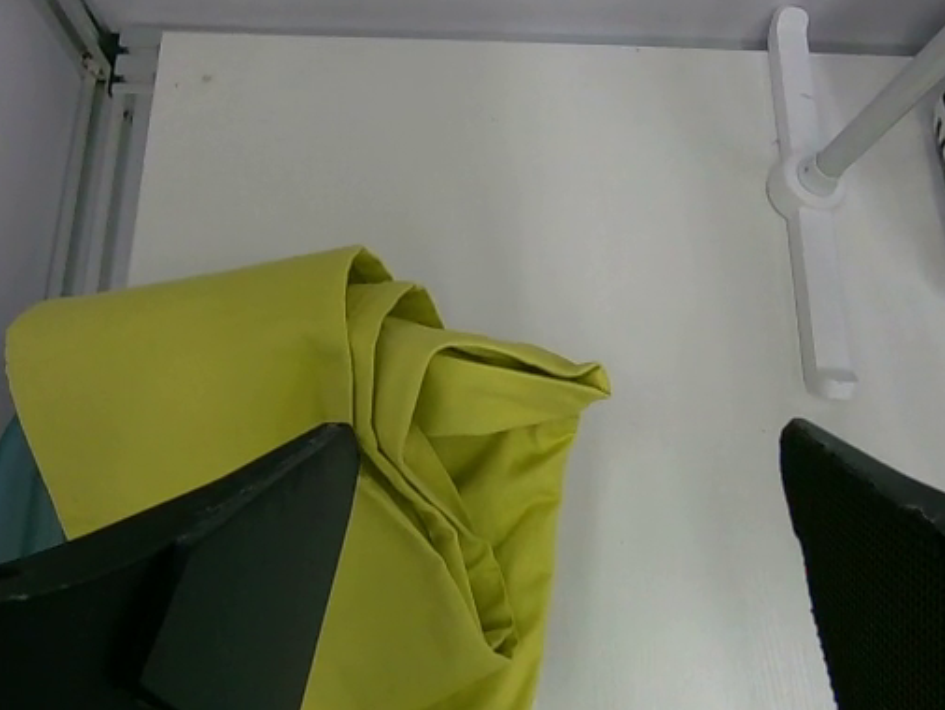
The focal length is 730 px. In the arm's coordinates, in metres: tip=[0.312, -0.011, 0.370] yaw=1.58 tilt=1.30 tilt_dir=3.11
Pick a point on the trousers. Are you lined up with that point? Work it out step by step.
Trousers: at (324, 382)
Spot straight below the gripper: (502, 581)
Gap right in the picture ≈ -0.083 m
Gap up in the picture ≈ 0.072 m
Picture right, in the arm's axes = (cos(yaw), sin(yaw)) = (cos(1.58), sin(1.58)) = (-0.009, 1.000)
Picture up, in the arm's axes = (-sin(yaw), cos(yaw)) = (-1.000, -0.009)
Move = gap right * picture right + gap up * picture up = -0.083 * (-0.009, 1.000) + 0.072 * (-1.000, -0.009) = (-0.071, -0.084) m
New position = tip + move = (0.312, -0.011) + (-0.071, -0.084) = (0.241, -0.095) m
Distance to move = sqrt((-0.071)^2 + (-0.084)^2) = 0.110 m
Lined up (within 0.02 m)? 0.110 >= 0.02, so no
